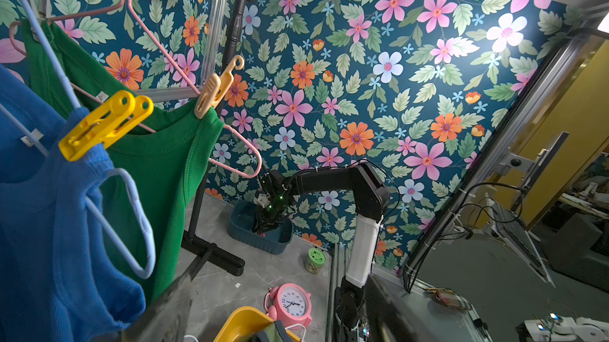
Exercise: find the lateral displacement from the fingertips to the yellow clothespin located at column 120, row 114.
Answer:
Left 9.2 centimetres
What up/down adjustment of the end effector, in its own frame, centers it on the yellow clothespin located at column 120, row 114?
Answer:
Up 5.2 centimetres
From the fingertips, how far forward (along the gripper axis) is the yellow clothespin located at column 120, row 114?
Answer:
Roughly 6.3 centimetres
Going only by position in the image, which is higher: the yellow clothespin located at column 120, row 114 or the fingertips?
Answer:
The yellow clothespin located at column 120, row 114
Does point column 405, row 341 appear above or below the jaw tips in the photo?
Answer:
Below
